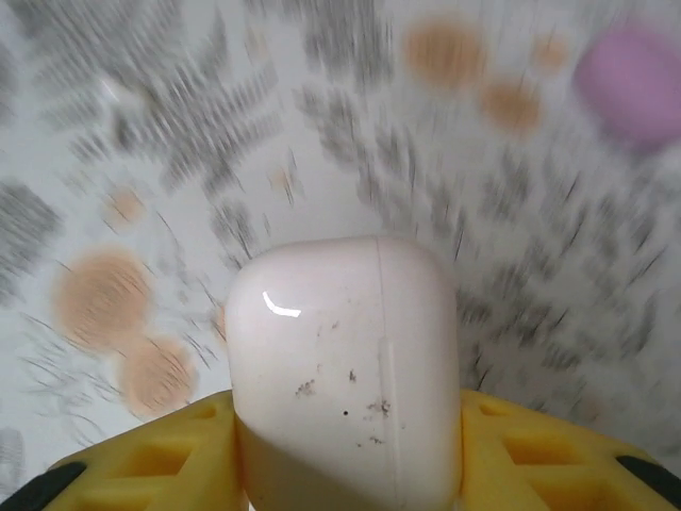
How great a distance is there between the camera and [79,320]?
0.170 m

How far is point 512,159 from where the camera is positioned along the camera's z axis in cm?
19.2

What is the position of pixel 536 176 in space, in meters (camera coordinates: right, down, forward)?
(0.089, -0.036, 0.191)

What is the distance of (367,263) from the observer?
72 mm

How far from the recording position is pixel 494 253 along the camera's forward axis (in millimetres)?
181

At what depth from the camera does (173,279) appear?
17.5 centimetres

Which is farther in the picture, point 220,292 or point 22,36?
point 22,36

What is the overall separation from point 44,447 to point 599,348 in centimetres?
22.5

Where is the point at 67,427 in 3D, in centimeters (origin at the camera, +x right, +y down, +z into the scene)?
(-10.8, 6.7, 16.0)

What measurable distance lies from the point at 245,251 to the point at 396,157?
8.1cm

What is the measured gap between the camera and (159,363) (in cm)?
16.7

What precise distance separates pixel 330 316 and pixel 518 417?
0.040 m

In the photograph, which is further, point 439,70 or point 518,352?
point 439,70

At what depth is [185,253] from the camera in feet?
0.584

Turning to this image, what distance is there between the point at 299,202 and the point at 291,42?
0.086 m

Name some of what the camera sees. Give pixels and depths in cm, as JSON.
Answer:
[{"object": "case", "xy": [341, 351], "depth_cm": 6.9}]

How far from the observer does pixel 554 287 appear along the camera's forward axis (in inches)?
7.00
